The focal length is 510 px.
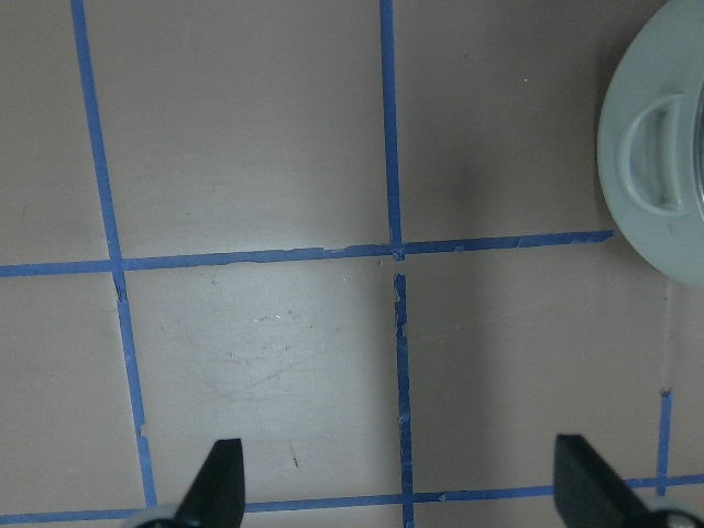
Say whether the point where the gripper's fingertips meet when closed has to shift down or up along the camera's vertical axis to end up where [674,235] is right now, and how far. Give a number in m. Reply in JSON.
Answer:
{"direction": "up", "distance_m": 0.077}

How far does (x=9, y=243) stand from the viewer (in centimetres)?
42.7

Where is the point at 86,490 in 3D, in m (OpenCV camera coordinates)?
(-0.250, 0.209, 0.473)

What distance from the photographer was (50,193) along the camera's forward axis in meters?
0.419

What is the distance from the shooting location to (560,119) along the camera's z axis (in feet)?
1.356

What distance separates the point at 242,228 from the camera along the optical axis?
0.427 m

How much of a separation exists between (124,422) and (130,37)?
32.8 cm

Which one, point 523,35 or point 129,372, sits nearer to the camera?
point 523,35

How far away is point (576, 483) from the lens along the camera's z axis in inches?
5.09

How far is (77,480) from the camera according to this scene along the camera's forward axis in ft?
1.545

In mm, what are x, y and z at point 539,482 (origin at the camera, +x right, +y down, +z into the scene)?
(173, 203, 478)

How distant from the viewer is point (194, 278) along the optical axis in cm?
43.5

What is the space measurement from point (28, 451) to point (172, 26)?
1.295 ft

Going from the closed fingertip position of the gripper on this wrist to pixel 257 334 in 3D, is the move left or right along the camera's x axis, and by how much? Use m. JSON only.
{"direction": "left", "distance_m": 0.097}

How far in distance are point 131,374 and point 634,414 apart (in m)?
0.455

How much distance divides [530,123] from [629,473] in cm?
33.8

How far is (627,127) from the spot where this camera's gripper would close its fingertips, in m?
0.244

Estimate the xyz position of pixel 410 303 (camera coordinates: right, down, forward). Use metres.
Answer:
(0.048, 0.032, 0.442)

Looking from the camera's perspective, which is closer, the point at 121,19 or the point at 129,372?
the point at 121,19

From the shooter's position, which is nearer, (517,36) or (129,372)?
(517,36)

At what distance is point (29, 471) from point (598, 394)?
0.527 metres

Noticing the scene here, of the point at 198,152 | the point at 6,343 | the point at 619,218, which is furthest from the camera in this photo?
the point at 6,343

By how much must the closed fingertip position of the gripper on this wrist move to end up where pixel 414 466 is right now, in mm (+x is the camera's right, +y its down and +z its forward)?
(42, 129, 313)

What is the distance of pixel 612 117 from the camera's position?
0.367 meters

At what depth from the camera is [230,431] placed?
0.463m

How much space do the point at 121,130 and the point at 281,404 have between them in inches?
10.53

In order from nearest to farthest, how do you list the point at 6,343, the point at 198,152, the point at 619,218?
the point at 619,218 → the point at 198,152 → the point at 6,343
